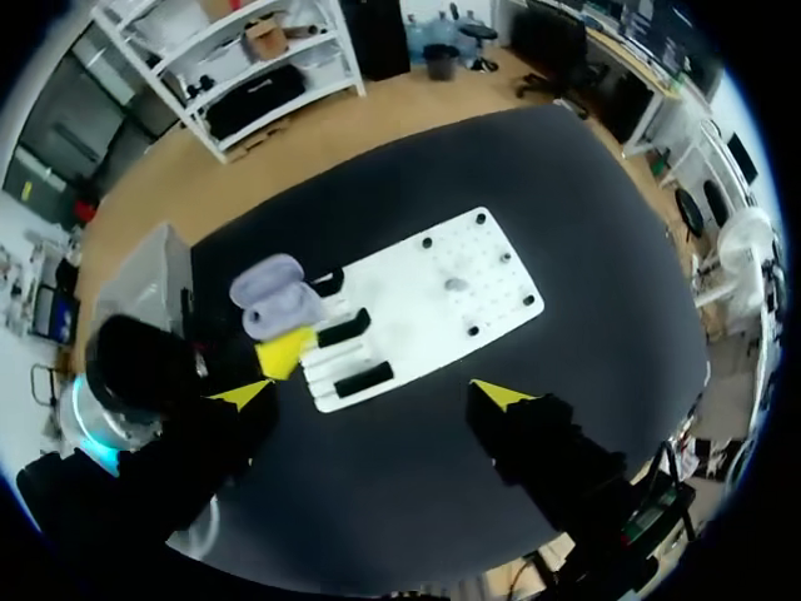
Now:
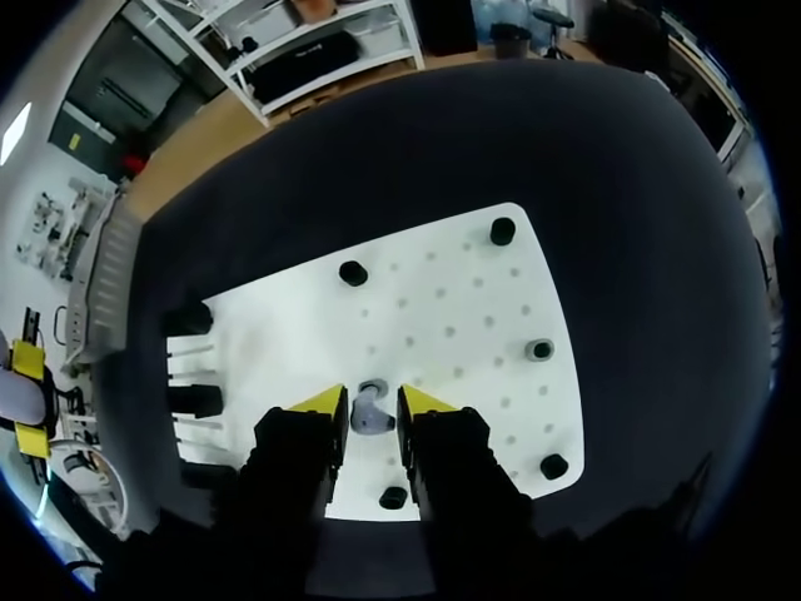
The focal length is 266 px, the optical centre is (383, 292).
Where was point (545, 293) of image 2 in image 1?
[502, 240]
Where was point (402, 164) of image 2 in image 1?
[428, 194]
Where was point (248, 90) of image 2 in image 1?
[205, 128]
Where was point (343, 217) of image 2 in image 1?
[408, 221]
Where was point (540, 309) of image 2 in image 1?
[502, 246]
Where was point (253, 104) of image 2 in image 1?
[210, 141]
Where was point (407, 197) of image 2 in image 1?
[436, 210]
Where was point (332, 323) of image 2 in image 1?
[421, 266]
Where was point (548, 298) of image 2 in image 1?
[504, 241]
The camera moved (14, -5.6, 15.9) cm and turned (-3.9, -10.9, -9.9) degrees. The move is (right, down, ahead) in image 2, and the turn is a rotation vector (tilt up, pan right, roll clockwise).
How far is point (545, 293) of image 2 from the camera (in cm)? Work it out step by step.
In image 1: (502, 240)
Lens distortion: too large to triangulate
Depth ~ 11.6 cm
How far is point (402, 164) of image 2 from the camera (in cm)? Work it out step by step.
In image 1: (428, 194)
Lens distortion: too large to triangulate
Depth ~ 16.4 cm
